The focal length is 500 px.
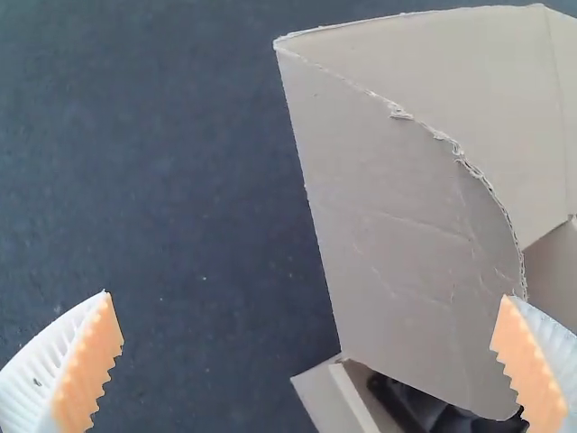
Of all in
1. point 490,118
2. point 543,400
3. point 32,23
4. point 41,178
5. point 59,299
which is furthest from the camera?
point 32,23

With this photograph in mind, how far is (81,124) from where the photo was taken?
0.987ft

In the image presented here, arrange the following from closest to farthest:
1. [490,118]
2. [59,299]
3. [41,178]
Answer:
[490,118] → [59,299] → [41,178]

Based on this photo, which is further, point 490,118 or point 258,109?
point 258,109

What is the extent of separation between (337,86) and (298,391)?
0.598ft

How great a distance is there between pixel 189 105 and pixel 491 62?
0.209 metres

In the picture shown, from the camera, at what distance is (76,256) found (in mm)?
269

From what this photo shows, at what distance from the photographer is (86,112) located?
305 millimetres

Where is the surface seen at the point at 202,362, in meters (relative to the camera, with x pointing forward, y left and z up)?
(0.266, 0.061, -0.077)

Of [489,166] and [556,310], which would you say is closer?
[489,166]

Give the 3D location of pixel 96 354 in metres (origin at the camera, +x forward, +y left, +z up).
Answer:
(0.106, 0.052, -0.031)

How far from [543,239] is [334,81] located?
8.09 inches

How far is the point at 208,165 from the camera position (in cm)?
31.2

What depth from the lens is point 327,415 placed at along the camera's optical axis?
23.1 cm

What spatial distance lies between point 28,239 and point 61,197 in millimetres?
36

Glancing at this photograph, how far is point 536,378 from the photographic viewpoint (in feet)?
0.311

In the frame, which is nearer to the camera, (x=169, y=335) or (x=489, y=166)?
(x=489, y=166)

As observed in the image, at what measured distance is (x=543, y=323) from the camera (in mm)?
106

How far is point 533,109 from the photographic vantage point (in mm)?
219

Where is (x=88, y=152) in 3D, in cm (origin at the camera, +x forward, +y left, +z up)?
(29.5, 14.6, 4.8)

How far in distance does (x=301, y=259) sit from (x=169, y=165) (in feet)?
0.337

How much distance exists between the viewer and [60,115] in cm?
29.9

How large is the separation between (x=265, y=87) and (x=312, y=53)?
0.205m
